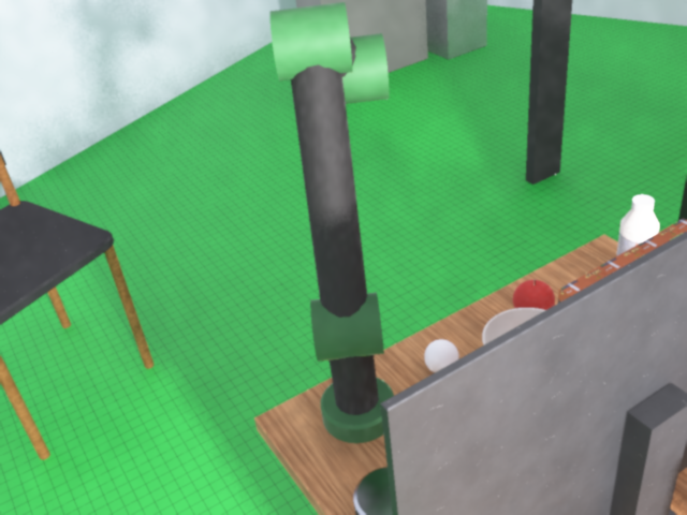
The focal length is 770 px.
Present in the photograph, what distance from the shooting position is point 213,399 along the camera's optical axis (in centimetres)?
210.8

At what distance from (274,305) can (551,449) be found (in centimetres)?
184.7

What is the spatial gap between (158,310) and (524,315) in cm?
158.1

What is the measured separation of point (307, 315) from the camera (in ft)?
7.724

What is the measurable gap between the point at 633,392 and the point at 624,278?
0.142 metres

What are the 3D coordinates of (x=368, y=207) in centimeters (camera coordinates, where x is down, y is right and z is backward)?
(-18.3, 9.3, -281.5)

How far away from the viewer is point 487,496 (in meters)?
0.585

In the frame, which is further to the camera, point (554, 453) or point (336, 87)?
point (336, 87)

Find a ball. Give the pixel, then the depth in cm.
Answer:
[440,354], 106.5 cm

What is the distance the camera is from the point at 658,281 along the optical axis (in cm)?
57.6

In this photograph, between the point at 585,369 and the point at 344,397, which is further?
the point at 344,397

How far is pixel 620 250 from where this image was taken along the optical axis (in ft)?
3.906

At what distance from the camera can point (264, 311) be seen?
7.849 ft

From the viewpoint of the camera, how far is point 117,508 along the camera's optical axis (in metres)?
1.849

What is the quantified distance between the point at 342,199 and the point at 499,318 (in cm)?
36.7

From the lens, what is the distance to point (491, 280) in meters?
2.400

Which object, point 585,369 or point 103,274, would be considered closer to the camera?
point 585,369

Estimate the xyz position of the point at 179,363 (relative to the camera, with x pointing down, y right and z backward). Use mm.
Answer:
(309, -479, -2242)
